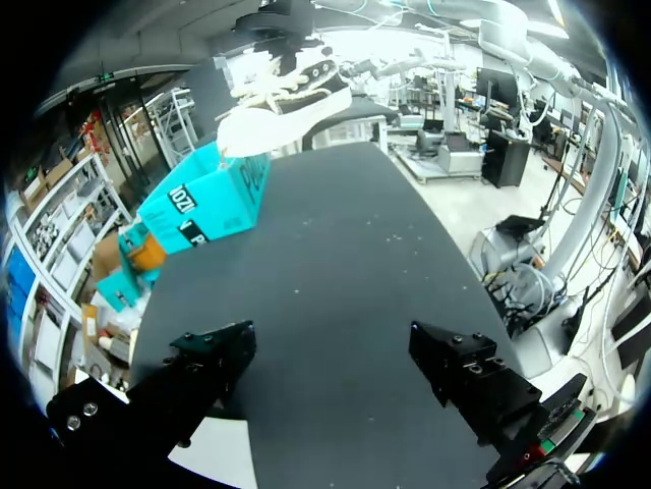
The shoe seen at <281, 103> has a depth from the camera of 20.3 cm.
From where the picture was taken, pixel <408, 368> is about 22.5 cm away.
Pixel <406, 355> and pixel <434, 306> differ in depth, and the closer of them is pixel <406, 355>.
In the depth comparison of pixel <497, 197> and pixel <236, 239>, the closer one is pixel <236, 239>.
Pixel <382, 85> is at a depth of 354.9 cm.
From the viewpoint of this photo, pixel <348, 426> is 18.7 cm away.
